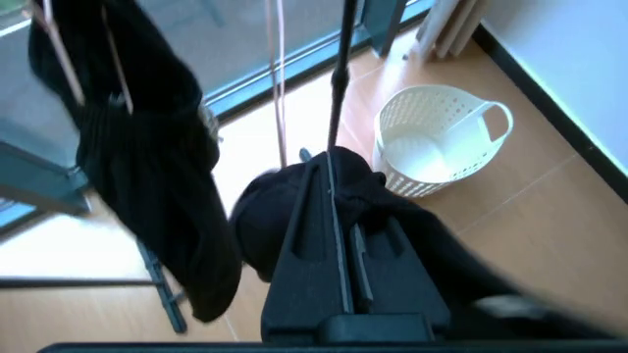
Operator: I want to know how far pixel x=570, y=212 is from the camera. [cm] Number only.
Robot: 134.9
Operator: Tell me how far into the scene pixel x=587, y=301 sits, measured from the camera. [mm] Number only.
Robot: 1230
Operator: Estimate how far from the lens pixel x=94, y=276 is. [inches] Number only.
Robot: 49.6
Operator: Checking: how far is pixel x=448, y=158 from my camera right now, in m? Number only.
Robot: 1.363
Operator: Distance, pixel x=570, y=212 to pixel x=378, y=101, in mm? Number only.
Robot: 949
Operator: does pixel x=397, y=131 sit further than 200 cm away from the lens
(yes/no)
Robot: no
